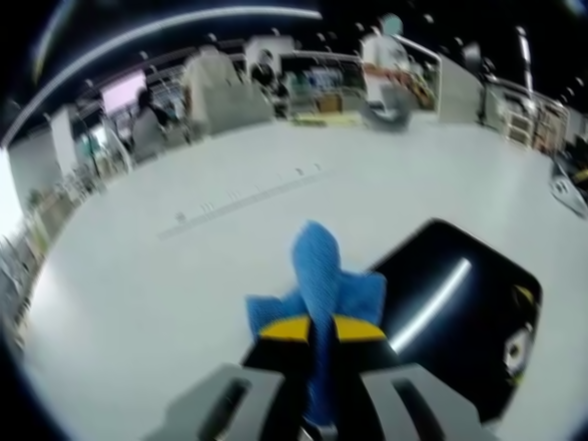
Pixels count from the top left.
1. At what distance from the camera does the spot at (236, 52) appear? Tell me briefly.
Approximately 469.1 centimeters.
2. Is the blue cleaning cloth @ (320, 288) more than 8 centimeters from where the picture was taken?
yes
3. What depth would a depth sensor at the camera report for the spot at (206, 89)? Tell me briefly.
Close to 114.6 centimeters.
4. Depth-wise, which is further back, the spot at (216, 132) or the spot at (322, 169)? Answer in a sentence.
I'd go with the spot at (216, 132).
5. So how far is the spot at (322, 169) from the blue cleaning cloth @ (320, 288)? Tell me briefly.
Best guess: 26.2 centimeters.
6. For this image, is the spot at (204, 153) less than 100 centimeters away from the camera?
yes
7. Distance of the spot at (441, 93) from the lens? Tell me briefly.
About 66.6 centimeters from the camera.
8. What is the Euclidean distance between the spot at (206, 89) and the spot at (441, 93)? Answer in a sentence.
It's about 138.0 centimeters.
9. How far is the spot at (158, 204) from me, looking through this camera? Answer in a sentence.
The depth is 31.9 centimeters.
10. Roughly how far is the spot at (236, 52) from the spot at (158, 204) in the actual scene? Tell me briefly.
About 678.9 centimeters, straight-line.
